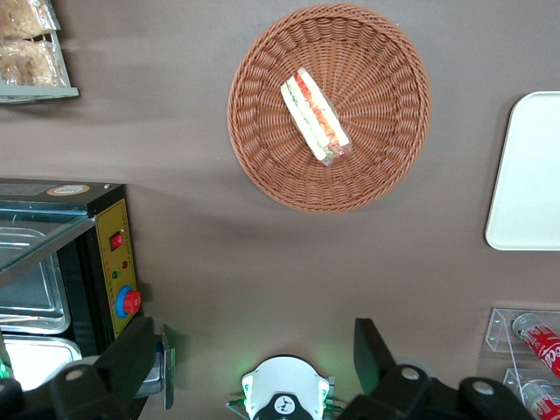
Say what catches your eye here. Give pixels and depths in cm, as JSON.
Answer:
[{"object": "sandwich", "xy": [316, 117], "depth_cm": 45.5}, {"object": "basket", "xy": [386, 157], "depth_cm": 53.9}]

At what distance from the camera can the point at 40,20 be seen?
494mm

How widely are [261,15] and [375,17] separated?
168mm

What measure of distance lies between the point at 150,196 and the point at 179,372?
0.408 m

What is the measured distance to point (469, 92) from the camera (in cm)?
52.1

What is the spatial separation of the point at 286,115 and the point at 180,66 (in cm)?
18.3

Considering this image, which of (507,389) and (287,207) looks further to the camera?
(287,207)

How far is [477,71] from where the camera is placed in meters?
0.510

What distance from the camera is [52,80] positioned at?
52.2 cm

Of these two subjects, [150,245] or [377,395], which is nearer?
[377,395]

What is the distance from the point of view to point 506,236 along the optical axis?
597 millimetres

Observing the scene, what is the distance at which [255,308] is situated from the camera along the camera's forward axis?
68.1 cm

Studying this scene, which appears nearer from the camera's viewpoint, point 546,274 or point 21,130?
point 21,130

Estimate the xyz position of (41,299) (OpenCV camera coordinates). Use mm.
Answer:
(-410, 145, 573)

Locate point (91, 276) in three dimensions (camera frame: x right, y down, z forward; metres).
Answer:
(-0.296, 0.095, 0.523)

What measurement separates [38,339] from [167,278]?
0.230 m

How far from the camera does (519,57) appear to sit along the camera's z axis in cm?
50.0

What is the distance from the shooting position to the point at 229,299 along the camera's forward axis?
67.8 cm
